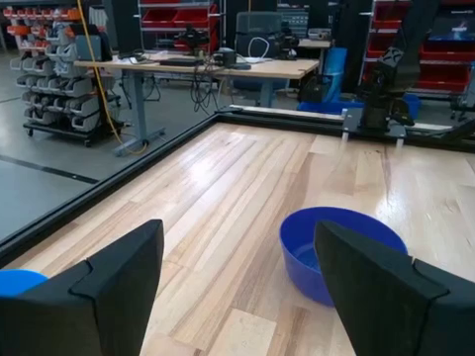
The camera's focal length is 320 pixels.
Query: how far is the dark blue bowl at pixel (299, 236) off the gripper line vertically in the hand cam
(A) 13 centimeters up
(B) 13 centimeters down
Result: (B) 13 centimeters down
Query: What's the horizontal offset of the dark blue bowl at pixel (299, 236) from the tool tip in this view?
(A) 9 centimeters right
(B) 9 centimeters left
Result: (A) 9 centimeters right
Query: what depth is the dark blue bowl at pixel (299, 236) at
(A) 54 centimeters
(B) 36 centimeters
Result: (B) 36 centimeters
